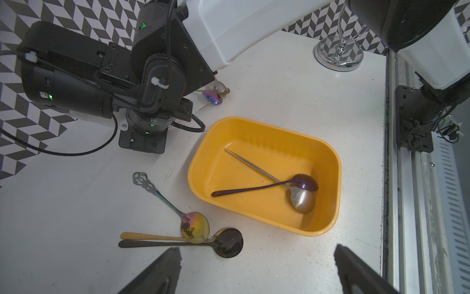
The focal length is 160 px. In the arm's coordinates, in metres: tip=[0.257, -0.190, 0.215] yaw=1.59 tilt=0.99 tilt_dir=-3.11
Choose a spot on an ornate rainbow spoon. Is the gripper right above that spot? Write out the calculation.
Ornate rainbow spoon: pixel (195, 227)
Where the gripper would land: (251, 256)
Error right in the image ~ -0.092 m
Error up in the image ~ 0.039 m
Image right, in the arm's axes = (cos(yaw), sin(yaw)) = (cos(1.59), sin(1.59)) = (-0.019, 1.000)
Image up, in the arm's axes = (-sin(yaw), cos(yaw)) = (-1.000, -0.019)
Move = error right * image right + error up * image up = -0.092 * (-0.019, 1.000) + 0.039 * (-1.000, -0.019) = (-0.037, -0.093) m
Target = tip + move = (0.257, -0.190) + (-0.037, -0.093) = (0.220, -0.283) m
Length of the move = sqrt((-0.037)**2 + (-0.093)**2) = 0.100 m
Lined up (within 0.02 m)? 0.100 >= 0.02, so no
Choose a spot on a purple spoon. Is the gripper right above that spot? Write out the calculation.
Purple spoon: pixel (264, 186)
Where the gripper would land: (251, 256)
Error right in the image ~ 0.028 m
Error up in the image ~ 0.109 m
Image right, in the arm's axes = (cos(yaw), sin(yaw)) = (cos(1.59), sin(1.59)) = (-0.019, 1.000)
Image up, in the arm's axes = (-sin(yaw), cos(yaw)) = (-1.000, -0.019)
Move = error right * image right + error up * image up = 0.028 * (-0.019, 1.000) + 0.109 * (-1.000, -0.019) = (-0.110, 0.026) m
Target = tip + move = (0.257, -0.190) + (-0.110, 0.026) = (0.147, -0.164) m
Length of the move = sqrt((-0.110)**2 + 0.026**2) = 0.113 m
Lined up (within 0.02 m)? 0.113 >= 0.02, so no
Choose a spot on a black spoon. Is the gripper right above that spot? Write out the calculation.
Black spoon: pixel (229, 245)
Where the gripper would land: (251, 256)
Error right in the image ~ -0.035 m
Error up in the image ~ 0.014 m
Image right, in the arm's axes = (cos(yaw), sin(yaw)) = (cos(1.59), sin(1.59)) = (-0.019, 1.000)
Image up, in the arm's axes = (-sin(yaw), cos(yaw)) = (-1.000, -0.019)
Move = error right * image right + error up * image up = -0.035 * (-0.019, 1.000) + 0.014 * (-1.000, -0.019) = (-0.013, -0.035) m
Target = tip + move = (0.257, -0.190) + (-0.013, -0.035) = (0.244, -0.225) m
Length of the move = sqrt((-0.013)**2 + (-0.035)**2) = 0.037 m
Lined up (within 0.02 m)? 0.037 >= 0.02, so no
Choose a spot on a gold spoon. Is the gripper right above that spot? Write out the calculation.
Gold spoon: pixel (152, 237)
Where the gripper would land: (251, 256)
Error right in the image ~ -0.171 m
Error up in the image ~ 0.027 m
Image right, in the arm's axes = (cos(yaw), sin(yaw)) = (cos(1.59), sin(1.59)) = (-0.019, 1.000)
Image up, in the arm's axes = (-sin(yaw), cos(yaw)) = (-1.000, -0.019)
Move = error right * image right + error up * image up = -0.171 * (-0.019, 1.000) + 0.027 * (-1.000, -0.019) = (-0.024, -0.172) m
Target = tip + move = (0.257, -0.190) + (-0.024, -0.172) = (0.233, -0.362) m
Length of the move = sqrt((-0.024)**2 + (-0.172)**2) = 0.174 m
Lined up (within 0.02 m)? 0.174 >= 0.02, so no
